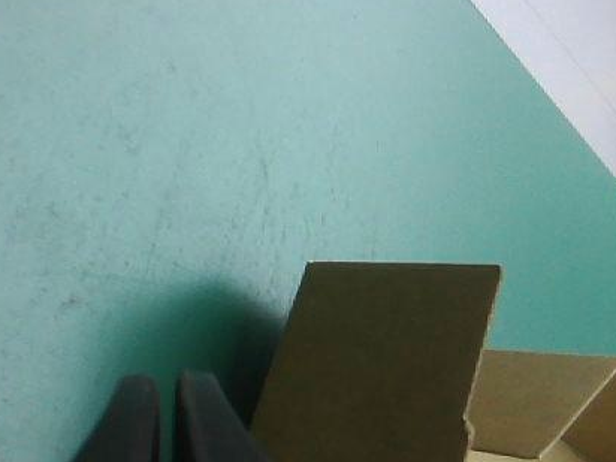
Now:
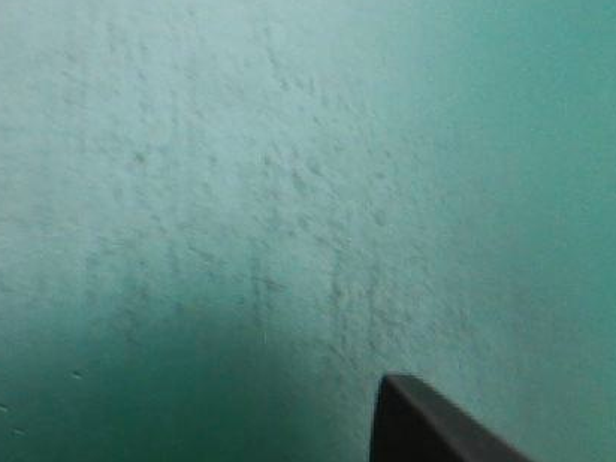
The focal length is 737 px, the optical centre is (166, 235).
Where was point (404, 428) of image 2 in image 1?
on the gripper
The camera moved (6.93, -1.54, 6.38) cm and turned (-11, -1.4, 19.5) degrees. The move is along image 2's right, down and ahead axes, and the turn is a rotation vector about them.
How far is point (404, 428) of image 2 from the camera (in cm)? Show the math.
Match in image 1: it moves with the camera, so can't triangulate
Estimated depth ≈ 10.6 cm
